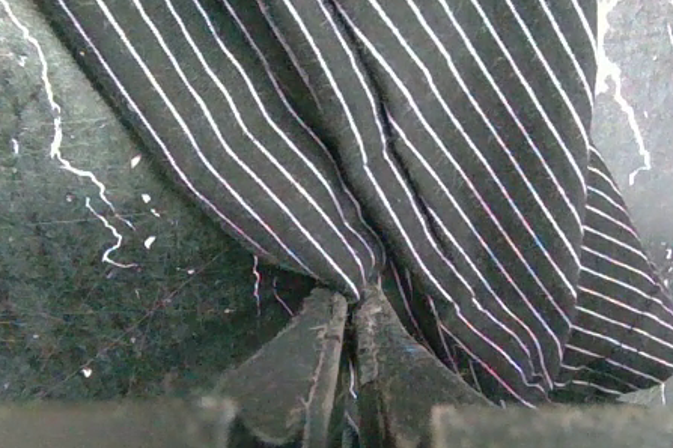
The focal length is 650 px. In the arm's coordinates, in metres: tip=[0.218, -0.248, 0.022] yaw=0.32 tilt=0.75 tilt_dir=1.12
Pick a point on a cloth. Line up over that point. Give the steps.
Cloth: at (319, 6)
Where the gripper would land: (329, 280)
Offset right in the picture ≈ -0.011 m
Offset up in the picture ≈ 0.063 m
Picture right, in the arm's axes = (cos(yaw), sin(yaw)) = (cos(0.32), sin(0.32)) = (0.949, 0.315)
Picture up, in the arm's axes = (-sin(yaw), cos(yaw)) = (-0.315, 0.949)
Move = offset right × picture right + offset up × picture up = -0.011 × (0.949, 0.315) + 0.063 × (-0.315, 0.949) = (-0.030, 0.056) m
Goal = tip + move = (0.218, -0.248) + (-0.030, 0.056) = (0.188, -0.192) m
Length of the move = √((-0.030)² + 0.056²) = 0.064 m
Lined up to begin with (within 0.02 m)? 0.064 ≥ 0.02, so no
